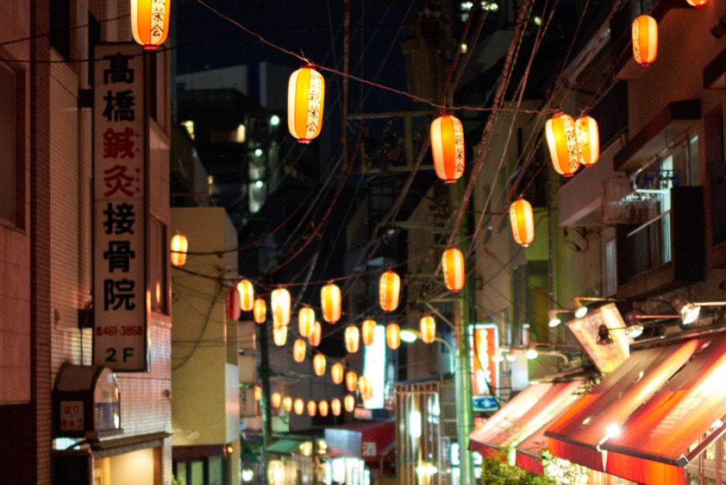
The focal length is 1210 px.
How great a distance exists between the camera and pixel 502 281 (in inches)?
1452

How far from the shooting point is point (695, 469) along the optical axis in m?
14.3

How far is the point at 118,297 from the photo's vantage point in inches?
682

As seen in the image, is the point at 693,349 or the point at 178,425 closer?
the point at 693,349

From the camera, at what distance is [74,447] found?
16.2 meters

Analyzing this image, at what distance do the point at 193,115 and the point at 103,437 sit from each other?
5774cm

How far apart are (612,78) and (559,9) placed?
736 inches

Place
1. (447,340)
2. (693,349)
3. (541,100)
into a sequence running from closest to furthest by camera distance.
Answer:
(693,349) → (541,100) → (447,340)

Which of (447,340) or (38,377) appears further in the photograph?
(447,340)

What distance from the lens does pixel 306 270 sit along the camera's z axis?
74519mm

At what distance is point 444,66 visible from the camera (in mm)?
40924

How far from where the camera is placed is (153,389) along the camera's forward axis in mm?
23065

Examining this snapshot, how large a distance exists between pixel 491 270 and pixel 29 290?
2351 centimetres

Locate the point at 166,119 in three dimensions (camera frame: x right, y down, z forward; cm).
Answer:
(-421, -262, 2632)

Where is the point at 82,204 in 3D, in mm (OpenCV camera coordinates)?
(-4273, -574, 18614)

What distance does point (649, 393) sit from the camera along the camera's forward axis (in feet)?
46.1

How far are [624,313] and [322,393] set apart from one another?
53.1 m

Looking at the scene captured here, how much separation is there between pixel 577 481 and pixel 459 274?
19.8 feet

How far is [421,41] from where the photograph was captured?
4335 cm

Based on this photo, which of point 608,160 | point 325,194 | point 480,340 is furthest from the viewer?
point 325,194

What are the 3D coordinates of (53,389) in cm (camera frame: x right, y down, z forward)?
(-415, 198, 1626)

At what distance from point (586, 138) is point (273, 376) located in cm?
4681

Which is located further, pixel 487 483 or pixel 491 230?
pixel 491 230
